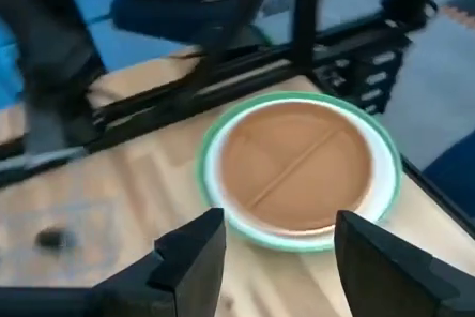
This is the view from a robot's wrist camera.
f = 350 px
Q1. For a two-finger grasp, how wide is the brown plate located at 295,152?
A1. About 0.182 m across.

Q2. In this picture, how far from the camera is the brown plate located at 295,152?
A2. Its depth is about 0.447 m.

